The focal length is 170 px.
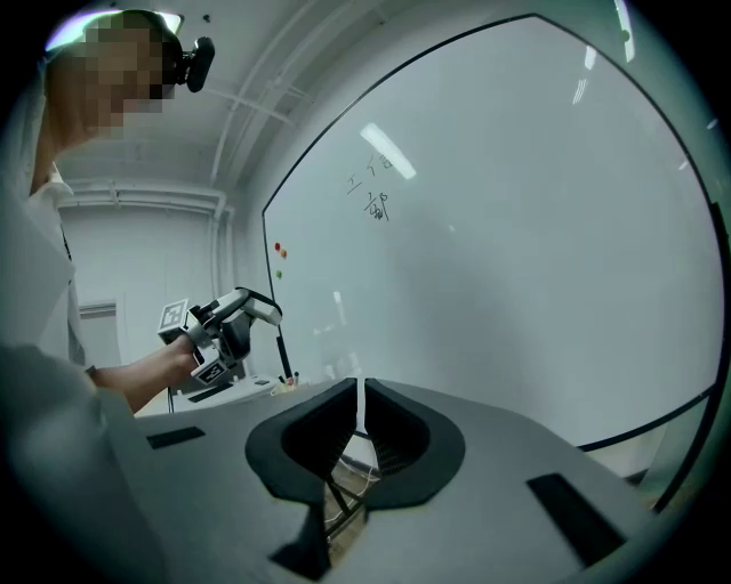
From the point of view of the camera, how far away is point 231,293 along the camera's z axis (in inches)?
11.16

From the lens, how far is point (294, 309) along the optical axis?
548 millimetres

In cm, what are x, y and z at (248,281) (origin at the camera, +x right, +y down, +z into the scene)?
(-144.5, -12.1, 194.2)

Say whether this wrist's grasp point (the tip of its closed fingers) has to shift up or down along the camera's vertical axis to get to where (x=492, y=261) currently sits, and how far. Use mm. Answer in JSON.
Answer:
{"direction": "up", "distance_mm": 95}

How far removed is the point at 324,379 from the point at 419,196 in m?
0.517

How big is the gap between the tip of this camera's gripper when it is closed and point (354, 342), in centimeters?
28.7

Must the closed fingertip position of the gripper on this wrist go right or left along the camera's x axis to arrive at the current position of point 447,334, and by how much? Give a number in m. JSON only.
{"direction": "right", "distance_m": 0.144}

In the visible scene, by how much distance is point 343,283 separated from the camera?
39.8 centimetres

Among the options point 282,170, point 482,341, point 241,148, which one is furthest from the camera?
point 241,148

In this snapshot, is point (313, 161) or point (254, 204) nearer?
point (313, 161)

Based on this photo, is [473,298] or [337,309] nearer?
[473,298]

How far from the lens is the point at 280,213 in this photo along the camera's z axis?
58.6cm

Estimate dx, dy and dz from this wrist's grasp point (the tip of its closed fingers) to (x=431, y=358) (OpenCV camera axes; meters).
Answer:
(0.126, 0.066, 0.171)

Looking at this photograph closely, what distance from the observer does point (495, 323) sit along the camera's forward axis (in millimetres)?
213

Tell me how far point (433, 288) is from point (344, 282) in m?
0.202

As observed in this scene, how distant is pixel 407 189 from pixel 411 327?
0.253m

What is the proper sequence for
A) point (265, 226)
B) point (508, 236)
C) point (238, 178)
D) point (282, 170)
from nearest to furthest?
1. point (508, 236)
2. point (265, 226)
3. point (282, 170)
4. point (238, 178)

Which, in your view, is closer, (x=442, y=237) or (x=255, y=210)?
(x=442, y=237)

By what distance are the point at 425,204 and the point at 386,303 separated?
0.635ft

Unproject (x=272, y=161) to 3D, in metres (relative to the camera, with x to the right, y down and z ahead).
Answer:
(-1.030, -1.475, 1.554)

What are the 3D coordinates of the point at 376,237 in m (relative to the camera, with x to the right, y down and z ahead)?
(0.027, -0.106, 0.334)

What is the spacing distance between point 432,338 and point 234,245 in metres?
2.532

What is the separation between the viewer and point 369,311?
35.5 cm

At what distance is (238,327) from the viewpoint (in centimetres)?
29.7

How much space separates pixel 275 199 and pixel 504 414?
913 millimetres

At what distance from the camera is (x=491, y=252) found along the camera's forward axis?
21.2 cm

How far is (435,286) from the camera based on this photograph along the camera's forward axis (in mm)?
269
